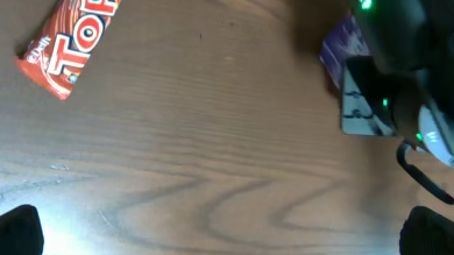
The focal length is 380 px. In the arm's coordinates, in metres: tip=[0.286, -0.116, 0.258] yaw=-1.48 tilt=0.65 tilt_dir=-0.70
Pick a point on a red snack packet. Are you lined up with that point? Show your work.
Red snack packet: pixel (52, 62)
Going straight down, the gripper lands at: (73, 126)
Offset right in the picture ≈ -0.019 m
Offset up in the picture ≈ 0.055 m
Picture right, in the arm's axes = (cos(yaw), sin(yaw)) = (cos(-1.48), sin(-1.48)) = (0.091, -0.996)
Picture up, in the arm's axes = (-sin(yaw), cos(yaw)) = (0.996, 0.091)
Move = offset right * picture right + offset up * picture up = -0.019 * (0.091, -0.996) + 0.055 * (0.996, 0.091) = (0.053, 0.024) m
Goal = tip + move = (0.286, -0.116) + (0.053, 0.024) = (0.339, -0.092) m
Length of the move = sqrt(0.053^2 + 0.024^2) = 0.058 m
Lined up (within 0.02 m)? 0.058 >= 0.02, so no
